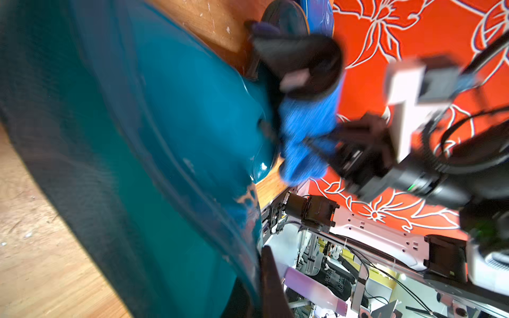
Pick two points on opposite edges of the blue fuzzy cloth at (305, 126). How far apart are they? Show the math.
Physical size ≈ 6.2 cm
Edge pixels: (281, 123), (330, 131)
Size in pixels = √((330 − 281)² + (131 − 123)²) = 50 px
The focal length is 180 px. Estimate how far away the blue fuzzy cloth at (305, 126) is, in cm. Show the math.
Distance = focal length × physical size / size in pixels = 180 × 6.2 / 50 = 22.3 cm
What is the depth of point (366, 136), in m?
0.212
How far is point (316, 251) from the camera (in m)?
1.305
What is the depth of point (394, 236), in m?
0.397
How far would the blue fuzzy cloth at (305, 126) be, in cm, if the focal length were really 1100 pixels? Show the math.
Distance = focal length × physical size / size in pixels = 1100 × 6.2 / 50 = 136.4 cm
